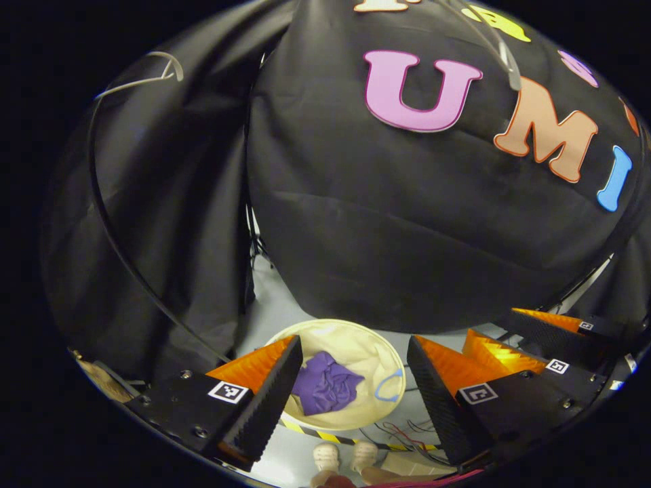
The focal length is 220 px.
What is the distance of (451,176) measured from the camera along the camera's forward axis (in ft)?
1.600

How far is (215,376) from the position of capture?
0.293 ft

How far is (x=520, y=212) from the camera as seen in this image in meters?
0.452

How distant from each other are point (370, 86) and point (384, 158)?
0.802 feet

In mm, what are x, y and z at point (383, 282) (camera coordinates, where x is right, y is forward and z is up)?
(204, 739, -156)

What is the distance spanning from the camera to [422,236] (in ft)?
1.982

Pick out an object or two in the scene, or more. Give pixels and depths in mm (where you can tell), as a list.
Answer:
- black cable (119, 251)
- round cream laundry hamper (364, 352): 445 mm
- crumpled purple garment (327, 388)

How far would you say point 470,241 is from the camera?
572mm

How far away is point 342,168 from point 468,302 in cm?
71.4

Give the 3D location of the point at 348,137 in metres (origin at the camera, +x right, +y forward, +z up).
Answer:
(0.053, 0.522, 0.329)

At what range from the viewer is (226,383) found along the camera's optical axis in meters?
0.078

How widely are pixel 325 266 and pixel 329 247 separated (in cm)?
9.1

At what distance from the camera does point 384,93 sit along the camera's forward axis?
42.6 centimetres

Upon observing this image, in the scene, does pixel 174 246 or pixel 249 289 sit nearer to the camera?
pixel 174 246

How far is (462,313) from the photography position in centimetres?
70.3

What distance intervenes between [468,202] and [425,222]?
0.147m

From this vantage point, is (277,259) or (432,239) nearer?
(432,239)

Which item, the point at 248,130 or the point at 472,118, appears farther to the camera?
the point at 248,130
